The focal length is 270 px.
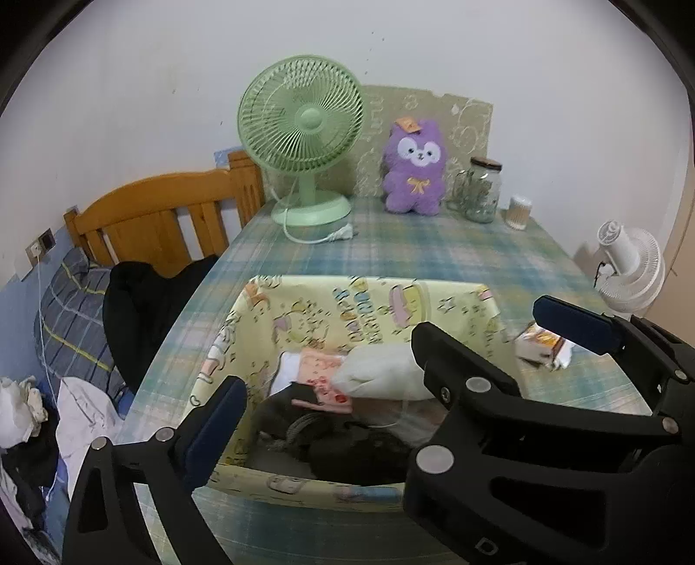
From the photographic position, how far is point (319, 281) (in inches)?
8.09

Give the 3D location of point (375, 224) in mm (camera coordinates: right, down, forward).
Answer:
(48, -155, 506)

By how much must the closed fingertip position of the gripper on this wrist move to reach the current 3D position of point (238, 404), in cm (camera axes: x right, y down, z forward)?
(-4.6, 0.7, -3.2)

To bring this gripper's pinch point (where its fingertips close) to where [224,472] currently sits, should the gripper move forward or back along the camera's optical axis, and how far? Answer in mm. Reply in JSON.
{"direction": "back", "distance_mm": 35}

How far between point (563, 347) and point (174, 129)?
3.018 ft

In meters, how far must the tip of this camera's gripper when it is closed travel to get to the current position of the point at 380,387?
0.047

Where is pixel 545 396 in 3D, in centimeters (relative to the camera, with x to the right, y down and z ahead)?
(21.1, 9.9, 21.9)

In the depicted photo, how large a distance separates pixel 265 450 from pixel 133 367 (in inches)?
23.61

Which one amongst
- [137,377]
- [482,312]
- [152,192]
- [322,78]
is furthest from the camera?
[152,192]

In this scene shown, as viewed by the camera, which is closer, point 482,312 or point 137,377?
point 482,312

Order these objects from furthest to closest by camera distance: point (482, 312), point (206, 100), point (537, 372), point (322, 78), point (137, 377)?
point (137, 377) > point (206, 100) > point (322, 78) > point (537, 372) > point (482, 312)

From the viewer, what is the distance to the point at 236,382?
0.101m

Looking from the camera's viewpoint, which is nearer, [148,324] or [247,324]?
[247,324]

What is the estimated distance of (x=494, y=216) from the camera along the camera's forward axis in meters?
0.525

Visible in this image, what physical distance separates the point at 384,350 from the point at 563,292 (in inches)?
14.81

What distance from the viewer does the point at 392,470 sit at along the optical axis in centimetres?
13.8

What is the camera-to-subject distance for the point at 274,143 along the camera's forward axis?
0.354 metres

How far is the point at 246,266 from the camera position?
40.1 cm

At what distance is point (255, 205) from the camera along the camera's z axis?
2.014ft

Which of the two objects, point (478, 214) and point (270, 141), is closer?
point (270, 141)

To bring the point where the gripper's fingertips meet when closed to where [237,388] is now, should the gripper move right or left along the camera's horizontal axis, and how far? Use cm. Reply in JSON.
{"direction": "left", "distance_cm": 4.7}

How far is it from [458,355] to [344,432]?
4.10 inches

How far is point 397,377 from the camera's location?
6.57 inches

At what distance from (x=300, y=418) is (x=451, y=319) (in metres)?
0.145

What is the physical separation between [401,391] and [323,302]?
0.094 metres

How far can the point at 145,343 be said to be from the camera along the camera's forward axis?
21.89 inches

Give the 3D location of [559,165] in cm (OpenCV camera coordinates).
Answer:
(58.0, -38.4, 49.5)
